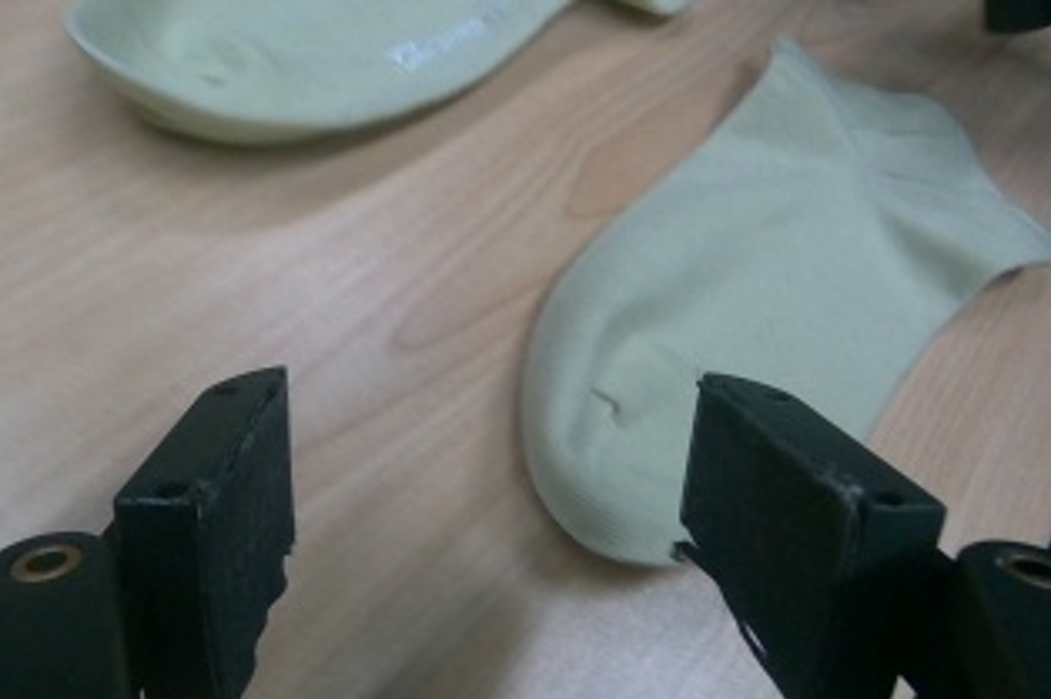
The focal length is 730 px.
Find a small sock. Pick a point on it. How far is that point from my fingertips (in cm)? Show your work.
Where the fingertips would meet: pixel (487, 450), depth ≈ 11.4 cm
Small sock: pixel (788, 265), depth ≈ 17.5 cm
Ahead = object depth - fingertip depth = 17.5 - 11.4 = 6.1 cm
Right of the fingertips ≈ 7.8 cm
Down from the fingertips ≈ -4.0 cm
Straight-line distance = √(ahead² + right² + down²) = √(6.1² + 7.8² + (-4.0)²) = 10.7 cm
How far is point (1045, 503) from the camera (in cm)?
16.3
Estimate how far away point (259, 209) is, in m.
0.151
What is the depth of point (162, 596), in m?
0.068
